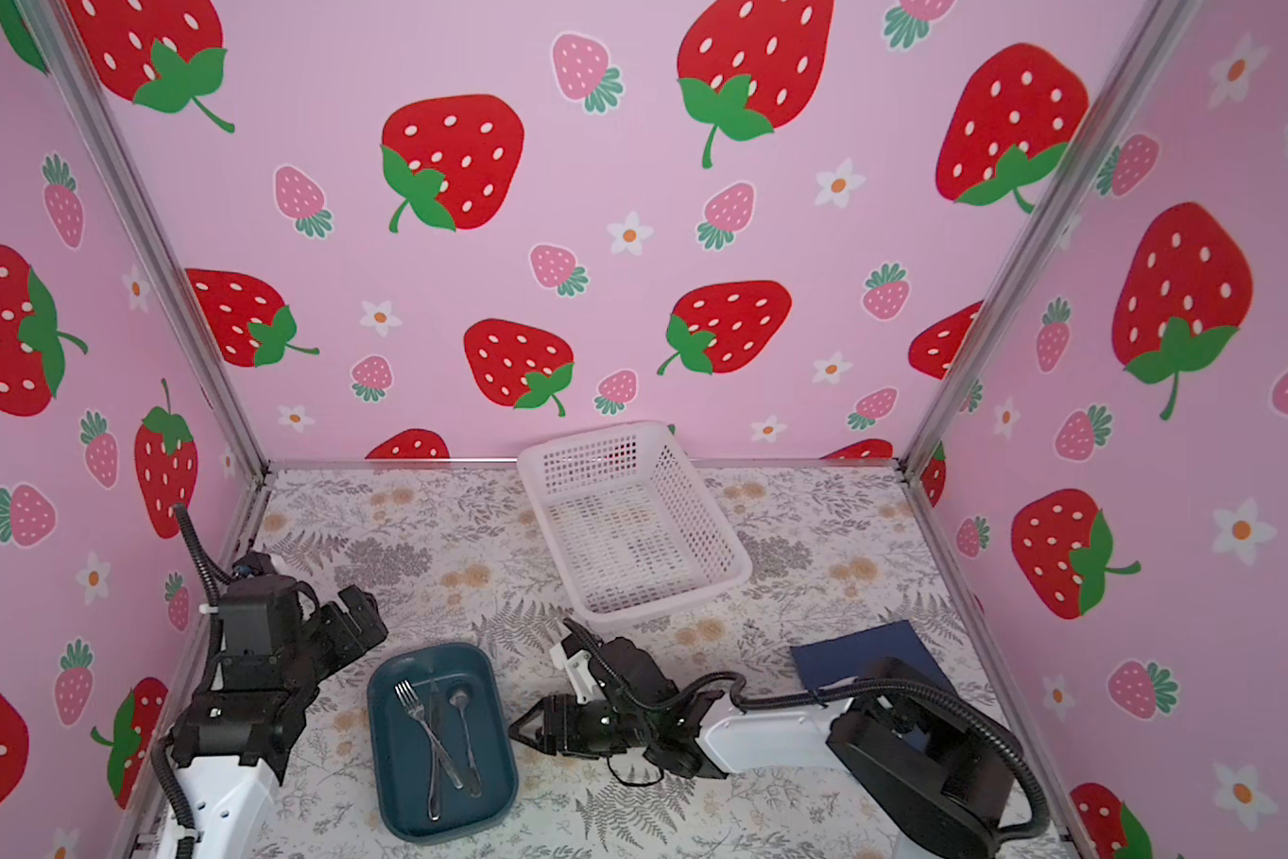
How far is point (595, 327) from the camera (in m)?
1.076
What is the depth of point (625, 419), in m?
1.196
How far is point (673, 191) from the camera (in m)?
0.917
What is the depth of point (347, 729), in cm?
92.9
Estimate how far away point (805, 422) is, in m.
1.222
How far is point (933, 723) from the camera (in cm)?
54.1
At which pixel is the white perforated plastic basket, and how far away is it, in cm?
(632, 531), 113.8 cm
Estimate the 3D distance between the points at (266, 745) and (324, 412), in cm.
78.5
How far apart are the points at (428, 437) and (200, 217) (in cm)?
47.7
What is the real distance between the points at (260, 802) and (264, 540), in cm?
70.6
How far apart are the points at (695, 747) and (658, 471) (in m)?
0.593
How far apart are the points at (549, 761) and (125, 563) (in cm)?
59.9
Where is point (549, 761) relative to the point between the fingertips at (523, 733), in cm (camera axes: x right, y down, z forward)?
3.3, 4.4, 2.9
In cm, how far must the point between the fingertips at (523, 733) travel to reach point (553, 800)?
9.3
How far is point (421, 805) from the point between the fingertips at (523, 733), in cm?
15.4
